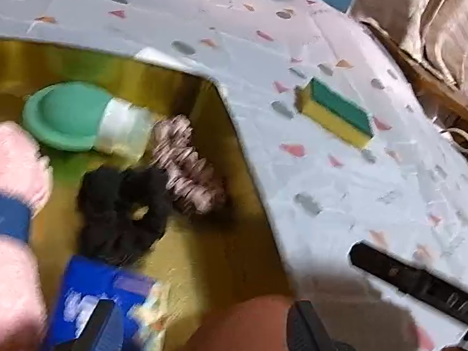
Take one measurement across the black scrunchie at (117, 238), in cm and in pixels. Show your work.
Physical size ≈ 4.7 cm
Edge pixels: (83, 216), (168, 216)
Size in pixels = 168 - 83 = 85 px
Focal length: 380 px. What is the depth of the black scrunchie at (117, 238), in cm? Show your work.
Distance from the camera = focal length * physical size / size in pixels = 380 * 4.7 / 85 = 21.0 cm
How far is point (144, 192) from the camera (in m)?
0.22
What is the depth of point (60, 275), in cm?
19.9
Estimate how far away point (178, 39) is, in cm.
45.5
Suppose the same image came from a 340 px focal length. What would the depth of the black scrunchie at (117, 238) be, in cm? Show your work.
Distance from the camera = focal length * physical size / size in pixels = 340 * 4.7 / 85 = 18.8 cm
